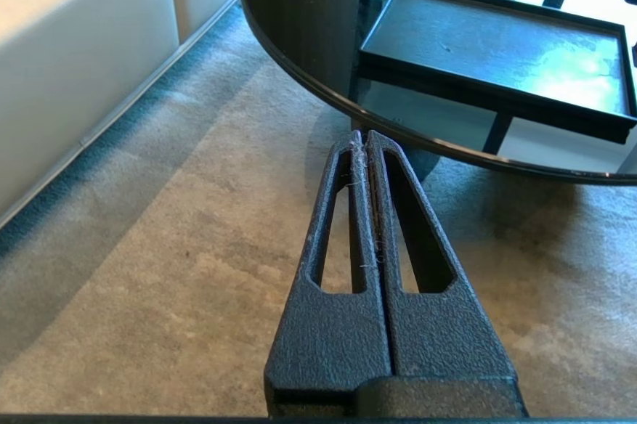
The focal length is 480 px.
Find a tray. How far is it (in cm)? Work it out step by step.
Location: (515, 58)
Edge pixels: (375, 22), (633, 87)
Size in pixels = √((633 − 375)² + (87 − 22)²) = 266 px
True size ≈ 36.7 cm
Depth = focal length × true size ÷ size in pixels = 480 × 36.7 ÷ 266 = 66.2 cm
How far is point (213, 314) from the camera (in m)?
0.876
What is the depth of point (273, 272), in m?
0.939
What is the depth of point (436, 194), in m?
1.077
